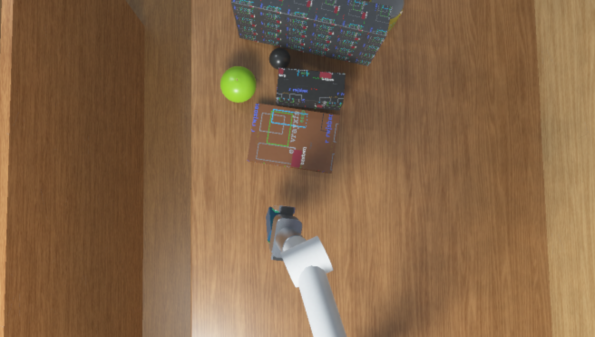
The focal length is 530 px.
Question: How far is it from the spot at pixel column 326, row 165 over to the book at column 293, row 138? In metres, please.
Answer: approx 0.090 metres

Question: Is the ball at column 279, row 58 less than 0.5 metres from the camera? (Y/N)
Answer: N

Question: i need the depth for the spot at pixel column 339, row 50
In metres, please.
Answer: About 1.102 metres from the camera.

Question: Find the distance between the ball at column 279, row 58 and the spot at pixel column 285, row 293. In metres, please.
Answer: About 0.493 metres, straight-line.

